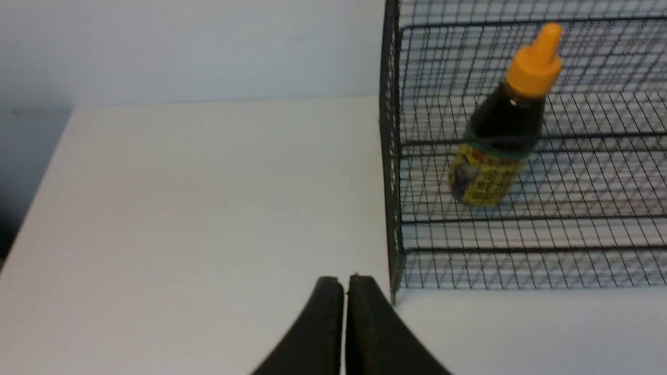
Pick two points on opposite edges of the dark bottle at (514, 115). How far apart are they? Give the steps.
Actual size ≈ 4.5 cm
Edges: (485, 100), (541, 130)
Apparent size = √((541 - 485)² + (130 - 100)²) = 64 px
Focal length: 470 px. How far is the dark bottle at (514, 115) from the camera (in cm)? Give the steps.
Distance from the camera = focal length × actual size / apparent size = 470 × 4.5 / 64 = 33.0 cm
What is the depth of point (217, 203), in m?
0.480
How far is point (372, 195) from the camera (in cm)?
48.1
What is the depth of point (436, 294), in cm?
41.8
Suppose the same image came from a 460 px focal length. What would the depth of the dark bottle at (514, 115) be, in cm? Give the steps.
Distance from the camera = focal length × actual size / apparent size = 460 × 4.5 / 64 = 32.3 cm
